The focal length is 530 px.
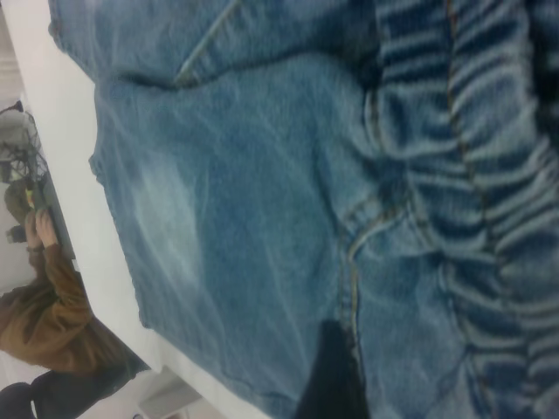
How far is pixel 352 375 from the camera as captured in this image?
9.9 centimetres

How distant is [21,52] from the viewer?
29.94 inches

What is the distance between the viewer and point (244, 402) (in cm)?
37.1

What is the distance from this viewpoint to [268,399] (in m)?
0.324

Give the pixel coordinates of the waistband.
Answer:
(472, 201)

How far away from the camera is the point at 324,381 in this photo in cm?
9.7

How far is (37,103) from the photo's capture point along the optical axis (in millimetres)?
774

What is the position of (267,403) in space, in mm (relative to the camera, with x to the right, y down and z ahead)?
(-4, 116, 326)

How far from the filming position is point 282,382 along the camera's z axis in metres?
0.299

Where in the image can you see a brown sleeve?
[49,305]

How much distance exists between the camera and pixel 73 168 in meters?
0.690
